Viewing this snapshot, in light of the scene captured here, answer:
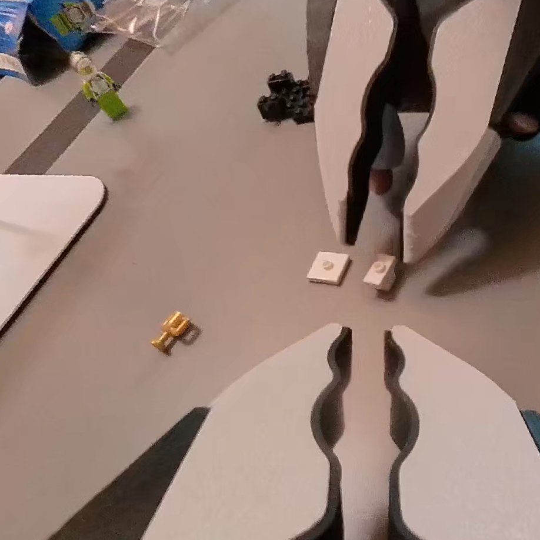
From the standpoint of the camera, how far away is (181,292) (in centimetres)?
26.0

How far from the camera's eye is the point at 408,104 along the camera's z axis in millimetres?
216

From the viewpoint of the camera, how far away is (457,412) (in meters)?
0.085

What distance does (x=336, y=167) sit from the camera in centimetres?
19.6

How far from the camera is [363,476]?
0.501 feet

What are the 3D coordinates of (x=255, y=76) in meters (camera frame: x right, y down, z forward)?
(-0.004, -0.133, 0.386)

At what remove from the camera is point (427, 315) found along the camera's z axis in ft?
0.612

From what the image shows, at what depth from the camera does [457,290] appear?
0.618ft

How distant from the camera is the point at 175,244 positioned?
0.289 meters

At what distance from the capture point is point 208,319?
0.781ft
